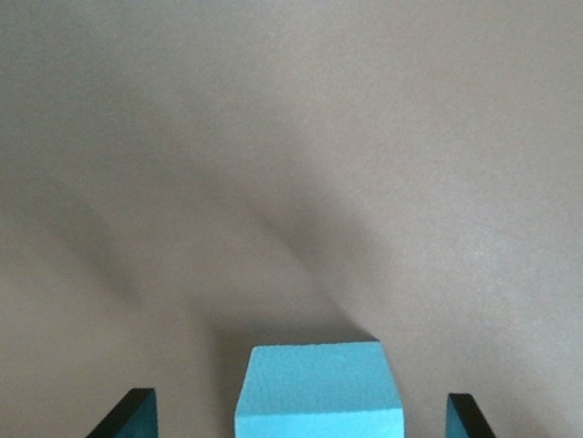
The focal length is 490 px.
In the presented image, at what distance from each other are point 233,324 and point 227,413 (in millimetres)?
44

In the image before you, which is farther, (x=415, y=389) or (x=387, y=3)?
(x=415, y=389)

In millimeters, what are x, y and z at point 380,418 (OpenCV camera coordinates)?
(29, 65, 157)

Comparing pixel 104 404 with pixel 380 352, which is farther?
pixel 104 404

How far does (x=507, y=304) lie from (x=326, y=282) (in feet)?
0.273

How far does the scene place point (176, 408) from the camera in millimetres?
232

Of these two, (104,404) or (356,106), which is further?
(104,404)

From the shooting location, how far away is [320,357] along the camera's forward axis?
20.4 cm

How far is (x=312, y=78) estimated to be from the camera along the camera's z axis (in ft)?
0.666

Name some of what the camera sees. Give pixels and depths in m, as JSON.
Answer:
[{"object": "light blue block", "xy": [322, 436], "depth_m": 0.159}]

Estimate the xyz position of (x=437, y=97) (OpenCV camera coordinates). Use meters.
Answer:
(0.061, -0.051, 0.201)

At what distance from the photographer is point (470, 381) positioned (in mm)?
222

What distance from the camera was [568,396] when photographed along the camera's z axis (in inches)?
8.68

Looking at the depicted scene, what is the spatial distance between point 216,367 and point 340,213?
3.58 inches

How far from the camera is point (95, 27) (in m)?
0.205

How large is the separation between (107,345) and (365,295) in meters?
0.119

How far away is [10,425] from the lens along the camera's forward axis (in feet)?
0.780

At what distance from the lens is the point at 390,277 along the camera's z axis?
0.216m
